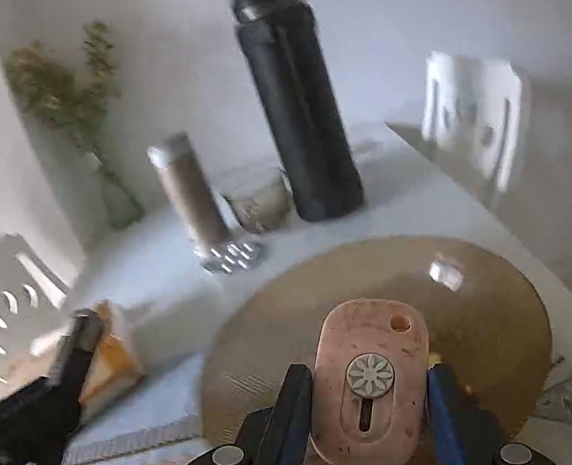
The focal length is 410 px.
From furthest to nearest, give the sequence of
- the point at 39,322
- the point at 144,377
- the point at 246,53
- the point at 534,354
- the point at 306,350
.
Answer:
the point at 39,322 → the point at 246,53 → the point at 144,377 → the point at 306,350 → the point at 534,354

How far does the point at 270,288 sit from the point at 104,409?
0.841 feet

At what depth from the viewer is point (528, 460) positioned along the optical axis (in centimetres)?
6.1

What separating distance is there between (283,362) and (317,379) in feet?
0.835

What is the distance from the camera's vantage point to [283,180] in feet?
2.072

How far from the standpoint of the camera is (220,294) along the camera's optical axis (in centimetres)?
54.5

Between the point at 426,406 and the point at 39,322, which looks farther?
the point at 39,322

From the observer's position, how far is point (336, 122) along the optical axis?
0.548 metres

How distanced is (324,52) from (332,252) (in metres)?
0.695

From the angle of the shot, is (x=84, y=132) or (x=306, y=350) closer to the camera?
(x=306, y=350)

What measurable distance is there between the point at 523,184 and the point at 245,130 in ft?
2.699

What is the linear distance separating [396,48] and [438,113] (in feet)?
0.730

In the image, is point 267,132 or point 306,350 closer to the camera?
point 306,350

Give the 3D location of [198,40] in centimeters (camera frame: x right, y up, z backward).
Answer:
(-21.9, 44.6, -87.8)

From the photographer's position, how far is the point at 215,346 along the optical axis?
0.335 metres

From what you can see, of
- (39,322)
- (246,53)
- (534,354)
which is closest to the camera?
(534,354)

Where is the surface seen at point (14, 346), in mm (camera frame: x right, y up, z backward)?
(-575, -209, -696)

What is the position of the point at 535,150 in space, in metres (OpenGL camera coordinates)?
(0.723, 0.261, -1.045)

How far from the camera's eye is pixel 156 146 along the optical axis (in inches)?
23.89

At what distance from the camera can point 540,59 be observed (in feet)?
3.022

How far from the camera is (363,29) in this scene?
2.950ft

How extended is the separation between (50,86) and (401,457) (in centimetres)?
99.3

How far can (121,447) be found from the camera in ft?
1.185
